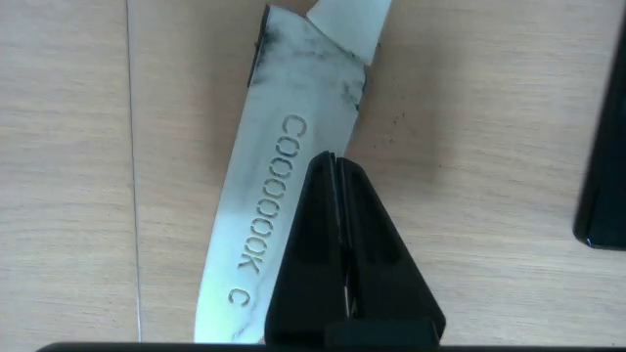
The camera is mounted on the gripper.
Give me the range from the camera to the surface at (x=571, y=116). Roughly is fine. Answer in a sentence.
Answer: The surface at (x=571, y=116) lies at roughly 128 mm from the camera.
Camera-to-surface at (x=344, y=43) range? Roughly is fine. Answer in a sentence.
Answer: From the viewpoint of this photo, the surface at (x=344, y=43) is 118 mm away.
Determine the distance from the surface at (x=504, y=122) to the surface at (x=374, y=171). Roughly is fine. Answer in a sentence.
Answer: The surface at (x=374, y=171) lies at a distance from the surface at (x=504, y=122) of about 56 mm.
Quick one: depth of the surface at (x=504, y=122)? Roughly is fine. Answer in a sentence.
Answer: Along the camera's viewing axis, the surface at (x=504, y=122) is 129 mm out.
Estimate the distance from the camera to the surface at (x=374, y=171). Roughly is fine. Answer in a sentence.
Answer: The depth of the surface at (x=374, y=171) is 137 mm.
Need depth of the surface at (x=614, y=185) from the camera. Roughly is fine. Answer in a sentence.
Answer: Relative to the camera, the surface at (x=614, y=185) sits at a depth of 128 mm.
